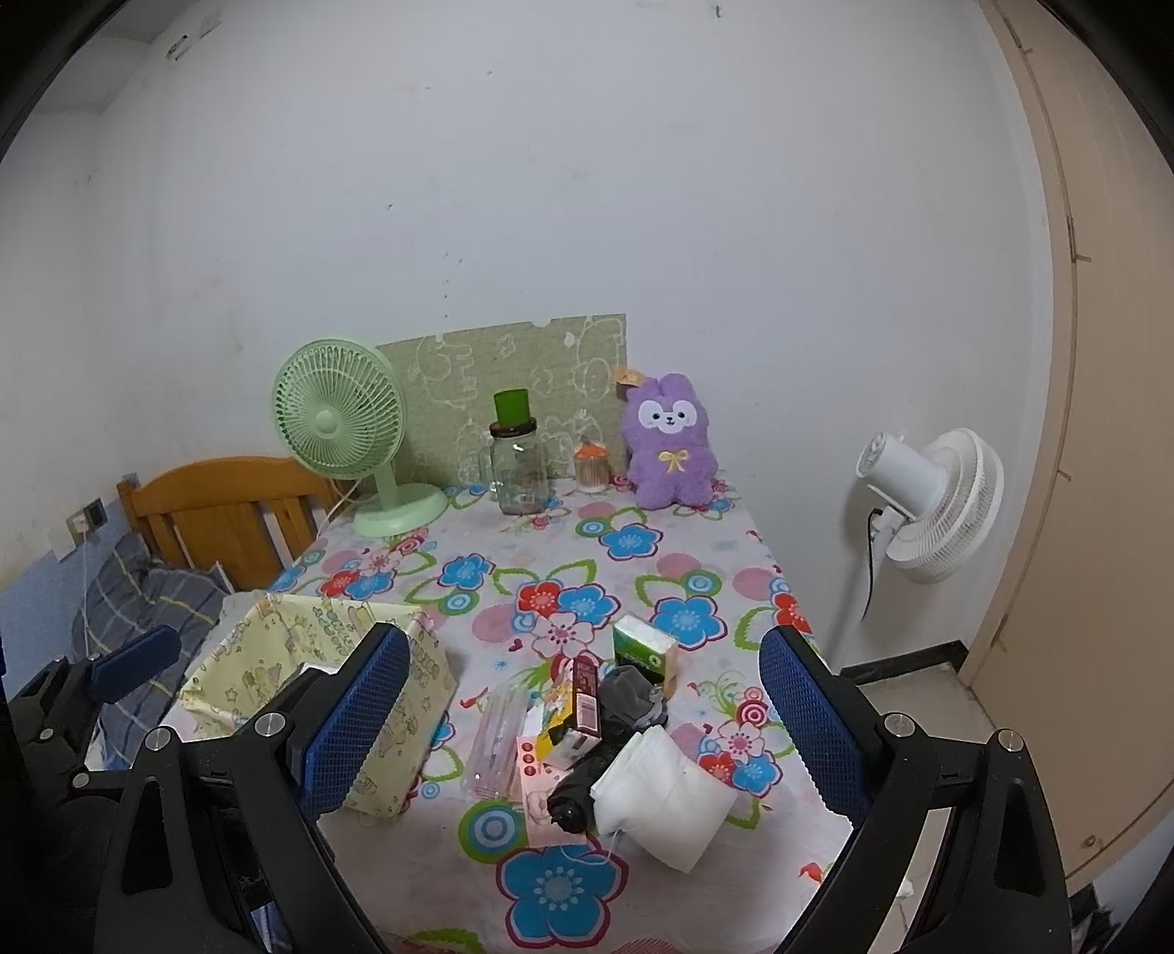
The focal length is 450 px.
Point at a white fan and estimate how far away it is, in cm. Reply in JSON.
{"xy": [943, 494], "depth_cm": 57.1}
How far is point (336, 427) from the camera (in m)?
0.546
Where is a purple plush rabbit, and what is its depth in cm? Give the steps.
Location: (666, 422)
Endpoints: (629, 448), (706, 437)
Apparent size = sqrt((706 - 629)**2 + (448 - 437)**2) = 78 px
Actual size ~ 12.1 cm
Depth = focal length * actual size / apparent size = 450 * 12.1 / 78 = 69.8 cm
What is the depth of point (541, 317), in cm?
70.0
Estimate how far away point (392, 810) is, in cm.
24.9
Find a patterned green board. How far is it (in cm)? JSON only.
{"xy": [450, 376], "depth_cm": 74.7}
